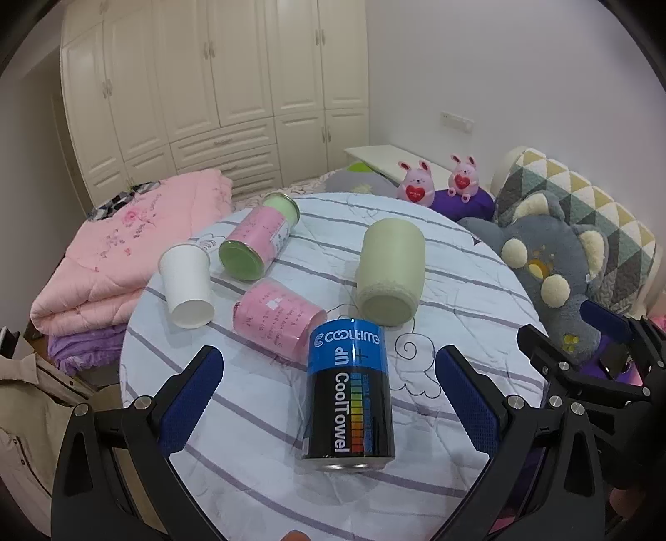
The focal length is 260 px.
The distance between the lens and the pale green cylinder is 23 cm.
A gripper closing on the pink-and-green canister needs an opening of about 6 cm.
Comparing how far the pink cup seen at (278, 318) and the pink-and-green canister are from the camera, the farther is the pink-and-green canister.
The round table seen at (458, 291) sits 29 cm from the camera.
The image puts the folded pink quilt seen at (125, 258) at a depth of 66 cm.
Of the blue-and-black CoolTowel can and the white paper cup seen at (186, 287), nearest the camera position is the blue-and-black CoolTowel can.
